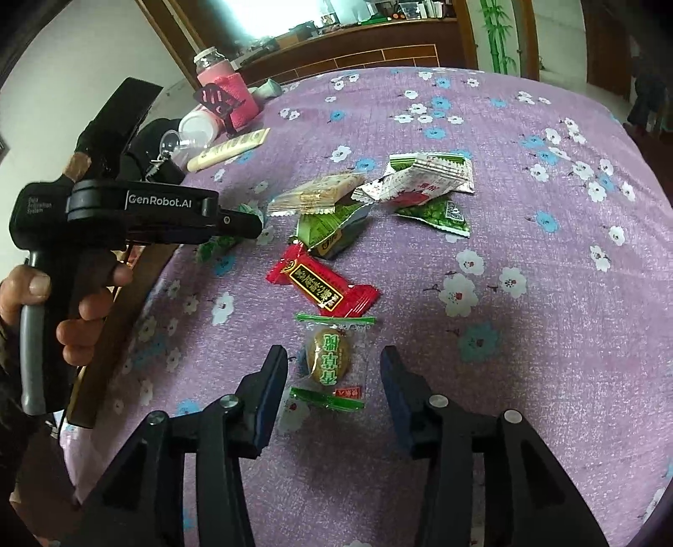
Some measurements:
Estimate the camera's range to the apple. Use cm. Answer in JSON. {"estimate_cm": null}
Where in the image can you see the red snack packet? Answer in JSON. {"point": [322, 286]}
